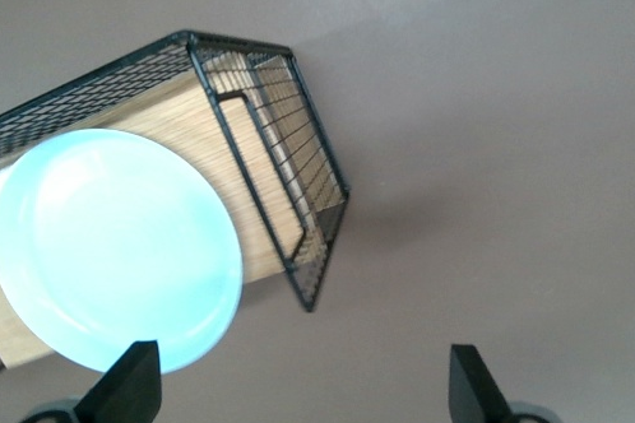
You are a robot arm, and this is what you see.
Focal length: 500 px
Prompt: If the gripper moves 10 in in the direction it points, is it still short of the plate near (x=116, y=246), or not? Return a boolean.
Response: False

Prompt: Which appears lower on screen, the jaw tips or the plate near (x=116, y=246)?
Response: The jaw tips are lower in the shot.

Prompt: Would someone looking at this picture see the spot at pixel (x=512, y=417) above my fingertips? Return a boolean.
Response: False.

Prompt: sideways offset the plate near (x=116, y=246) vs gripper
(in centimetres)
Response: Looks like 15.1 cm left.

